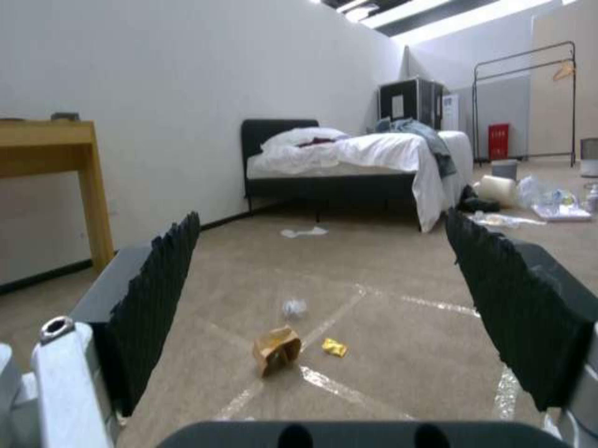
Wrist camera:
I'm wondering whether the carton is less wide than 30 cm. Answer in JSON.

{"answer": true}

